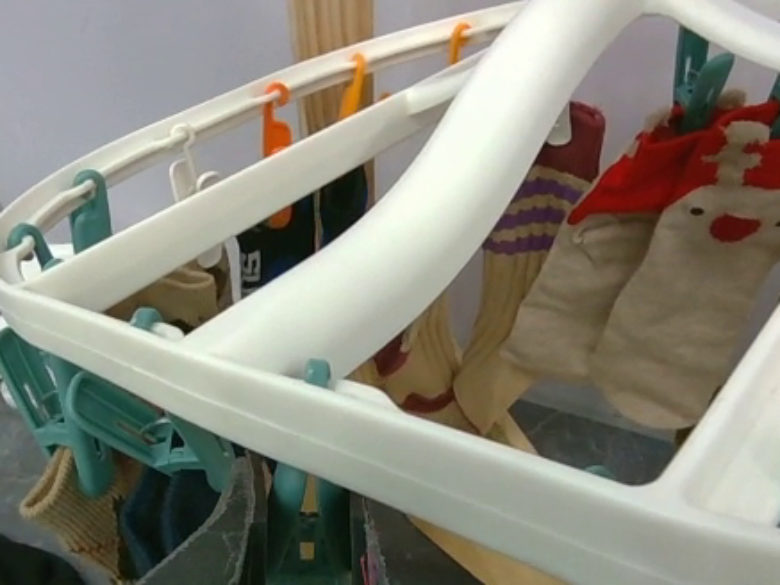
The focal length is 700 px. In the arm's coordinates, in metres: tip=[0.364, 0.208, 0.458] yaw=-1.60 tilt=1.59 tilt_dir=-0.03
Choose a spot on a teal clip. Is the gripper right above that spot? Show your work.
Teal clip: pixel (306, 555)
Where the gripper would land: (316, 477)
Gap right in the picture ≈ -0.001 m
Gap up in the picture ≈ -0.019 m
Picture right, in the arm's axes = (cos(yaw), sin(yaw)) = (cos(-1.60), sin(-1.60)) = (-0.029, -1.000)
Picture up, in the arm's axes = (-sin(yaw), cos(yaw)) = (1.000, -0.029)
Move = gap right * picture right + gap up * picture up = -0.001 * (-0.029, -1.000) + (-0.019) * (1.000, -0.029) = (-0.019, 0.002) m
Target = tip + move = (0.364, 0.208) + (-0.019, 0.002) = (0.345, 0.210) m
Distance to move = sqrt((-0.019)^2 + 0.002^2) = 0.019 m
Lined up (within 0.02 m)? 0.019 < 0.02, so yes
